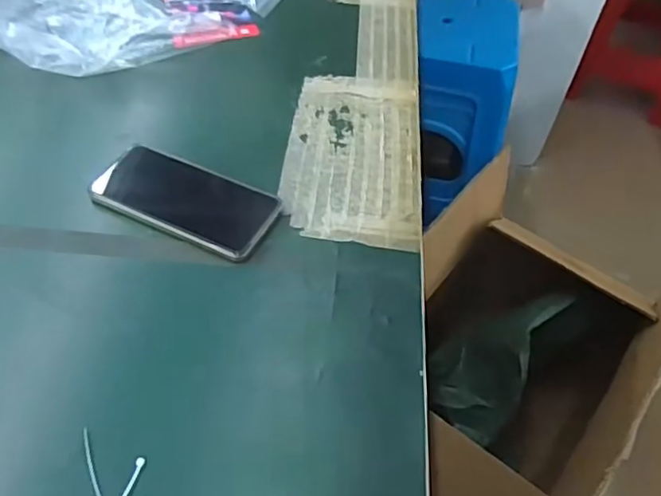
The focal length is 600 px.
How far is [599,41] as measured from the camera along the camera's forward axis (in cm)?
161.7

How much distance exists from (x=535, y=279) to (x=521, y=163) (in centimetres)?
52.2

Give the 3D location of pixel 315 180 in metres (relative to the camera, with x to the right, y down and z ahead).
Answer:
(-0.014, -0.063, 0.560)

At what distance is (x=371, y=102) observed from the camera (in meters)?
0.634

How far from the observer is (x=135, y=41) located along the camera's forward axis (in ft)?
2.093

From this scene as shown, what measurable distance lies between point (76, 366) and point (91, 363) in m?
0.047

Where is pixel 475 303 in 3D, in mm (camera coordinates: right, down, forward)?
(300, 114, 1236)

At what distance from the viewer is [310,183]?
0.556 metres

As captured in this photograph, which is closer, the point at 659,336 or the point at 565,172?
the point at 659,336

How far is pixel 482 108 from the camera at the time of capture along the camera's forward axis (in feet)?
3.568

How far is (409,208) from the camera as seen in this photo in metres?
0.546

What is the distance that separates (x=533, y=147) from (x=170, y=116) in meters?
1.199

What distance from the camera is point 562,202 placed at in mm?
1676

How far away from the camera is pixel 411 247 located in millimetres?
517

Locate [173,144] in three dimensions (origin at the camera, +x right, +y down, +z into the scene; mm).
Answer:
(-158, -104, 602)

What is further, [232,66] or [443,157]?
[443,157]

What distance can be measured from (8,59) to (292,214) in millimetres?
346

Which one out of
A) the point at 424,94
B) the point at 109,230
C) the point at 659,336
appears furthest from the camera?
the point at 424,94

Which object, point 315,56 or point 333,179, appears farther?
point 315,56

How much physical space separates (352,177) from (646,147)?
1.458 meters

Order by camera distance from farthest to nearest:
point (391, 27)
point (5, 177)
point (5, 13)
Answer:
point (391, 27) > point (5, 13) > point (5, 177)

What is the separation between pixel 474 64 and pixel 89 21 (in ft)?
2.195

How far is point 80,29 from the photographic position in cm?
61.0
